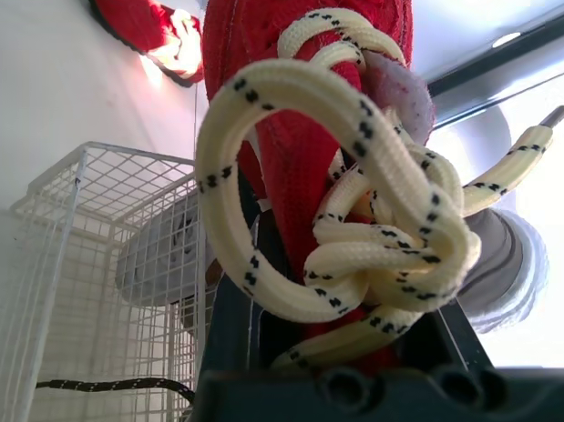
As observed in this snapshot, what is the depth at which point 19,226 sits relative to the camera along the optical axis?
0.261 meters

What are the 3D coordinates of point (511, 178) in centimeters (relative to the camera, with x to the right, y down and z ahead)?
(4.5, -0.6, 7.0)

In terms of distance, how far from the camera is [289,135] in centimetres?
6.3

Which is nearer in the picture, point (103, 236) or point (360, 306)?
point (360, 306)

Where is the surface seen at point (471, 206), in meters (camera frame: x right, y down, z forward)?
(0.036, -0.001, 0.067)

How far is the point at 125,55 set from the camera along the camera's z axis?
0.421 m

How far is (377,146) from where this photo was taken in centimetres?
5.4

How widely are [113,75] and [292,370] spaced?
0.423 meters

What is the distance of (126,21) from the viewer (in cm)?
39.9

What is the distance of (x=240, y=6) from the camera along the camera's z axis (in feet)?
0.285

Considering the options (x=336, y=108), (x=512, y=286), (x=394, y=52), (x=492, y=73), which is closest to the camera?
(x=336, y=108)

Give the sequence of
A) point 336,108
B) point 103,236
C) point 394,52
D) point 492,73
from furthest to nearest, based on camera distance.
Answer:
point 492,73 > point 103,236 > point 394,52 > point 336,108

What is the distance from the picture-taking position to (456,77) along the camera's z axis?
37.93 inches

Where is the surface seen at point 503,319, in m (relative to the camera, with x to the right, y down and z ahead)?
(0.130, 0.064, 0.207)

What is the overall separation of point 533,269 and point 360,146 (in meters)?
0.195

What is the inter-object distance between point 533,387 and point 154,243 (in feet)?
0.782

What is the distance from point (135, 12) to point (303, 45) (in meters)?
0.423

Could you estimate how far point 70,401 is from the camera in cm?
25.1

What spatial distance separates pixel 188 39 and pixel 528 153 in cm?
45.9

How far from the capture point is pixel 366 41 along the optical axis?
7.4 centimetres

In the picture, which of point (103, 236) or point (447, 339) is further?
point (103, 236)

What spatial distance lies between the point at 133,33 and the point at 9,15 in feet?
0.399

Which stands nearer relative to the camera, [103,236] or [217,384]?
[217,384]
